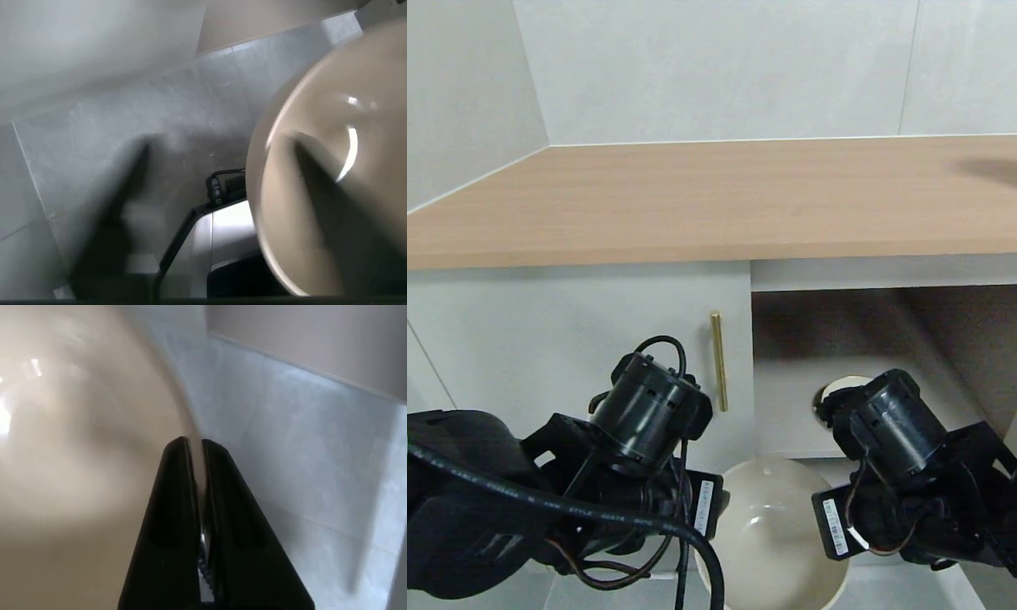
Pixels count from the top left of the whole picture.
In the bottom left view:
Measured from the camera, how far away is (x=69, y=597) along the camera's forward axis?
0.137 meters

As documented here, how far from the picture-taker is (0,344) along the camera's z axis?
5.43 inches

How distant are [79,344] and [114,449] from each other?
0.050 m

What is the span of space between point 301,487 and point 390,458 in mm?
171

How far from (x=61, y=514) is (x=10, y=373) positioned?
7.4cm

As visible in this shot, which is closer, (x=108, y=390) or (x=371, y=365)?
(x=108, y=390)

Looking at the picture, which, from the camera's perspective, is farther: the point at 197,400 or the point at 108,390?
the point at 197,400

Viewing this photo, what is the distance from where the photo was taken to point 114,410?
150mm

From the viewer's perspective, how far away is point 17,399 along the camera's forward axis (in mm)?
153

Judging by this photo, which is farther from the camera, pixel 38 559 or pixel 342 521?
pixel 342 521

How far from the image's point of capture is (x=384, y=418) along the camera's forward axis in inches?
25.14

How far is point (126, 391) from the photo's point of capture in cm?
14.4

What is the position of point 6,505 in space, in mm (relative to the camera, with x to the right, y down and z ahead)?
(-100, 25, 154)

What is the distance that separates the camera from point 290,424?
651 mm

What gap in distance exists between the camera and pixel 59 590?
0.139m

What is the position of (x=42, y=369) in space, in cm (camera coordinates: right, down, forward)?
(-7.7, -4.2, 14.8)

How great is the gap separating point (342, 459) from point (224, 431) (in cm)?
23.1
